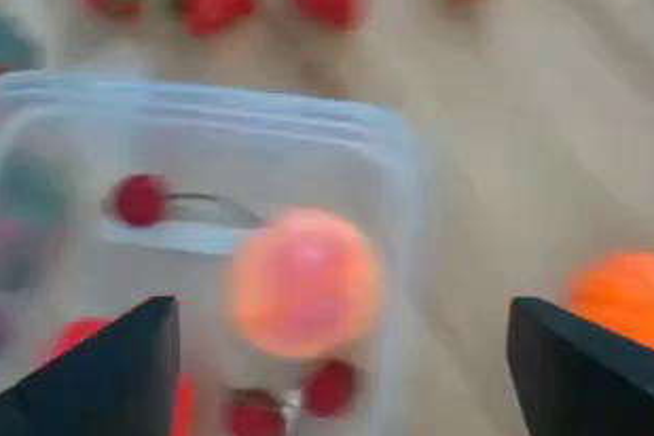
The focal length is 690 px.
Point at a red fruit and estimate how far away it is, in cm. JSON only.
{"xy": [255, 422], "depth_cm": 24.6}
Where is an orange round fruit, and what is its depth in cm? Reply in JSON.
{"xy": [646, 295], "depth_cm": 21.6}
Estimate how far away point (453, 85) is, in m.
0.286
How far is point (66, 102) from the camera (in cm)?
24.6
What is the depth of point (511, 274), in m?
0.261
